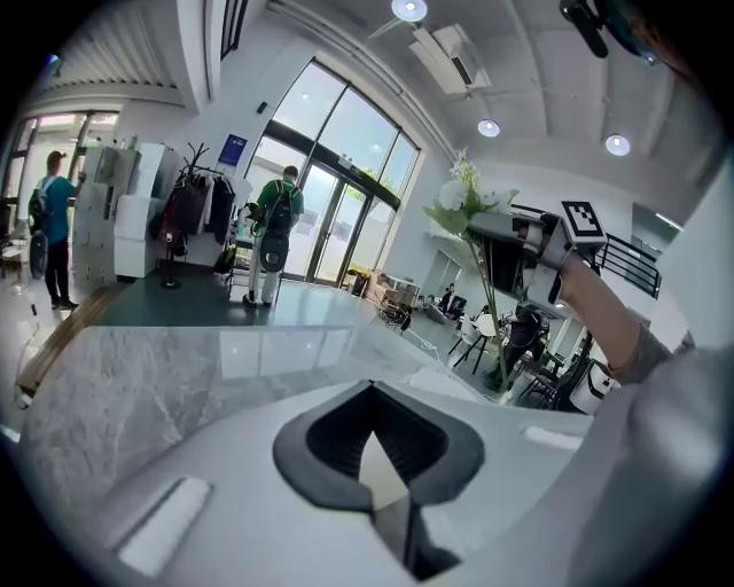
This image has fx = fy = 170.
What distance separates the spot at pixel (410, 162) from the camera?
roughly 395.2 cm
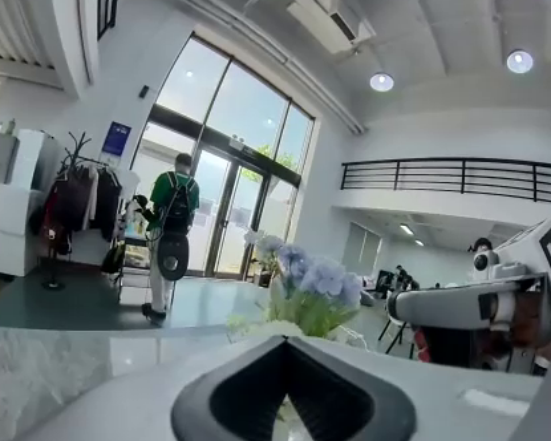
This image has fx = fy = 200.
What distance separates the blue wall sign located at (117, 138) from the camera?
roughly 238.0 cm
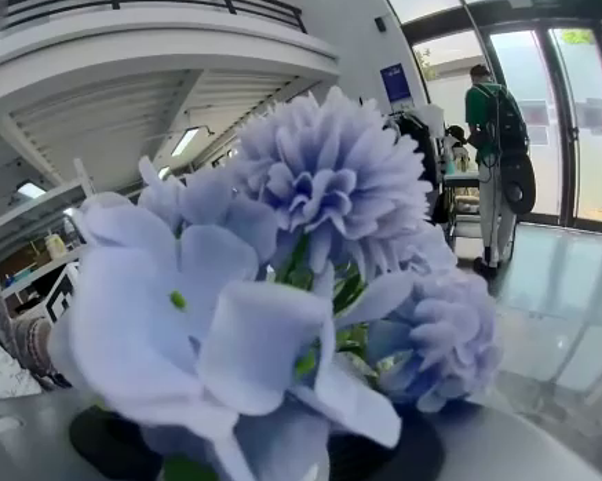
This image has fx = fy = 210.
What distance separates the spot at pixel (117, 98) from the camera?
roughly 153.8 cm
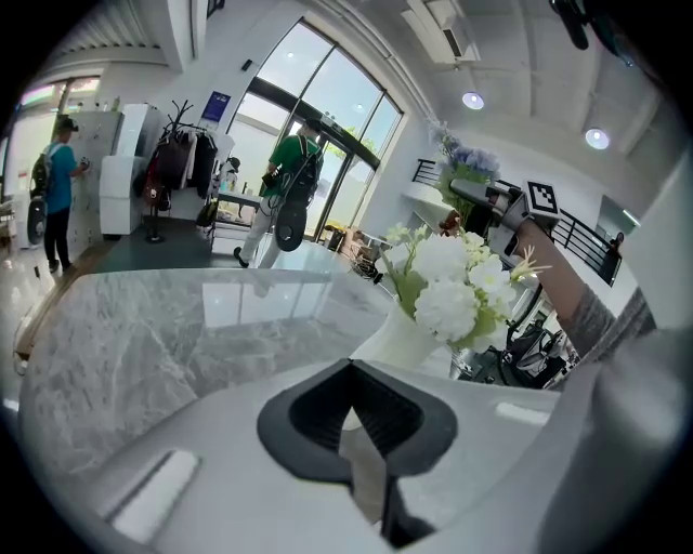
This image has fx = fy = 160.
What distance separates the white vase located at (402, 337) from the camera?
roughly 15.9 cm
